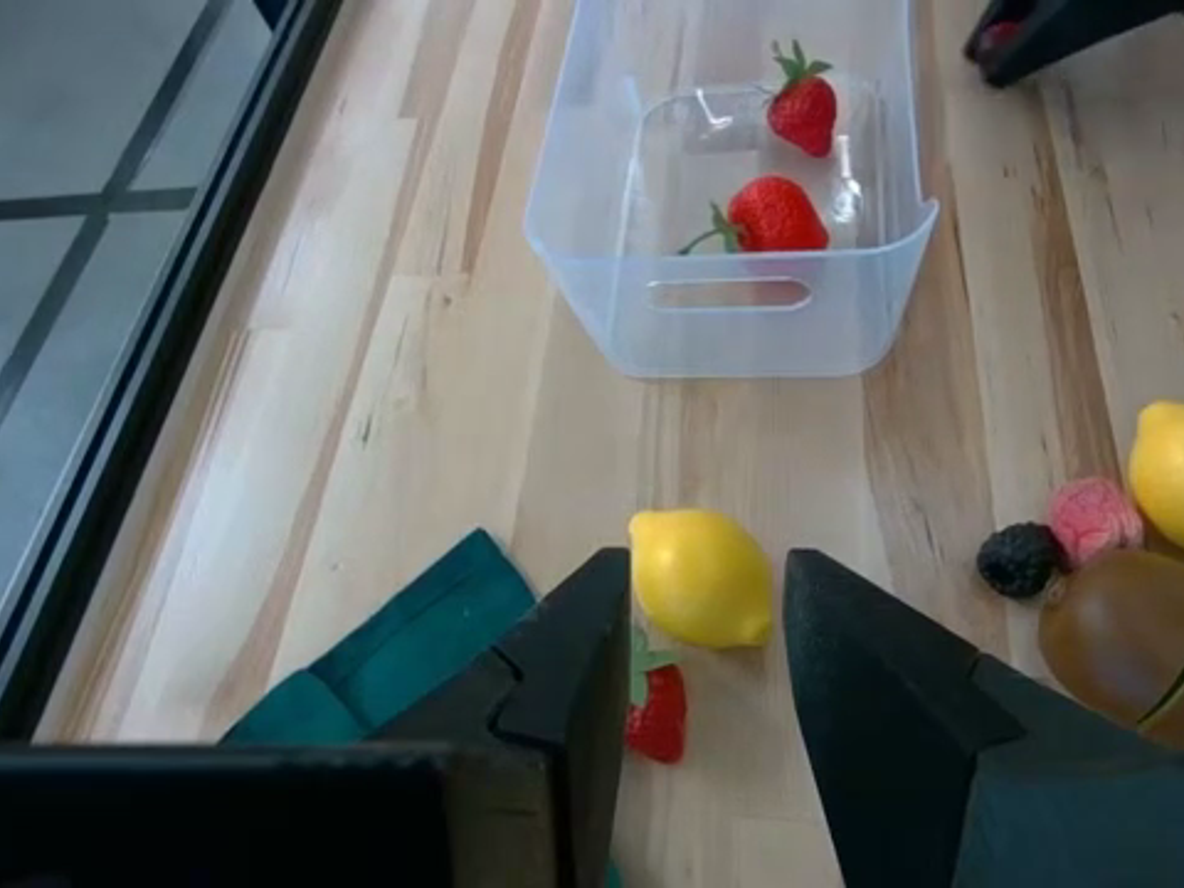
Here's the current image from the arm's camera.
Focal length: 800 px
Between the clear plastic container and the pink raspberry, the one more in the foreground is the pink raspberry.
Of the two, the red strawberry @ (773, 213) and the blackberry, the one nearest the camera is the blackberry.
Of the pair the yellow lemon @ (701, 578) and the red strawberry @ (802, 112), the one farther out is the red strawberry.
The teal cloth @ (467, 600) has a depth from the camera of 302 mm.
